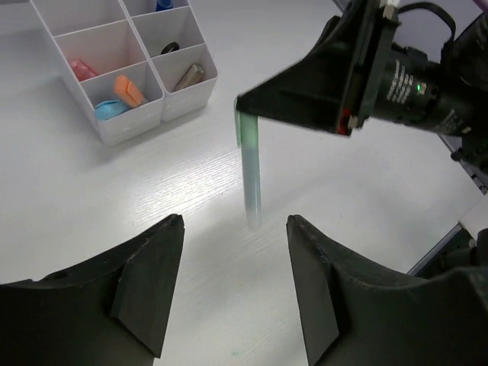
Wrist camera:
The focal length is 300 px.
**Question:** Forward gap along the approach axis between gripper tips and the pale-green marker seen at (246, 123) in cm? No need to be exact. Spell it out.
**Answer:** Twelve centimetres.

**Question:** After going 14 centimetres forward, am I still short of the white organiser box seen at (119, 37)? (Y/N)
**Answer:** Y.

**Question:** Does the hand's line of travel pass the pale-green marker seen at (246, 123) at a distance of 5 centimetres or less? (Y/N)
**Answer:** Y.

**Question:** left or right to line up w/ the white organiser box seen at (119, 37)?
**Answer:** Left.

